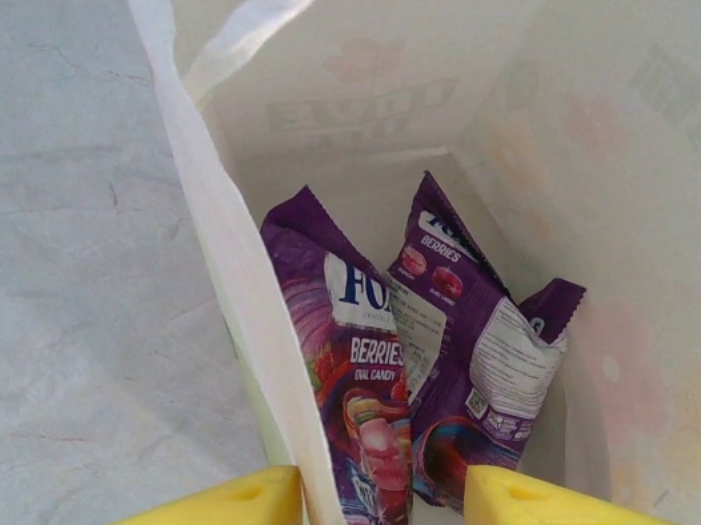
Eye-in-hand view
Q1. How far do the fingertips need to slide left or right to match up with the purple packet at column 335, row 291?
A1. Left by 0.018 m.

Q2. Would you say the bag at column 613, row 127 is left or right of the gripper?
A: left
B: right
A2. B

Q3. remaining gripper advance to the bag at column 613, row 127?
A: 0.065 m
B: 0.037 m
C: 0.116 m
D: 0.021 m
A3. C

